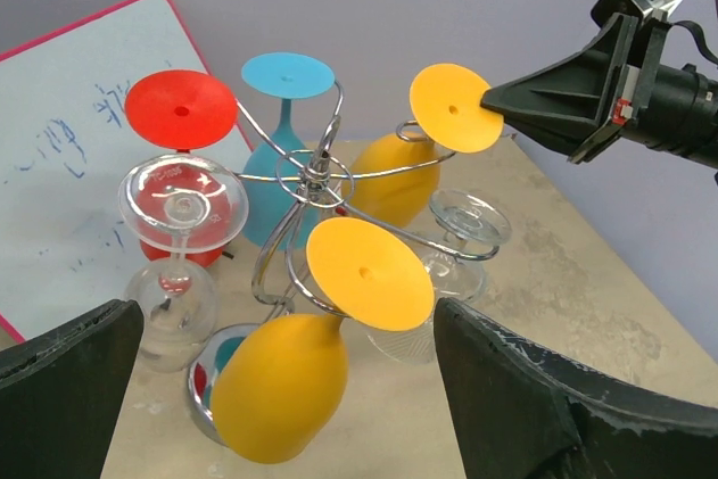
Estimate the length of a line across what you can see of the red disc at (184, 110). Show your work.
Physical size ≈ 7.3 cm
Edge pixels: (125, 110), (237, 110)
Size in the image = 237 - 125 = 112 px
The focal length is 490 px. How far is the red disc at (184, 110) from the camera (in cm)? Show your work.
Distance = focal length * physical size / size in the image = 490 * 7.3 / 112 = 31.9 cm
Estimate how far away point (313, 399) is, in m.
0.290
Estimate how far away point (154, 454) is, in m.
0.486
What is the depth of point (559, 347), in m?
0.697
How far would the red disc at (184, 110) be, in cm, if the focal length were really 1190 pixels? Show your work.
Distance = focal length * physical size / size in the image = 1190 * 7.3 / 112 = 77.6 cm
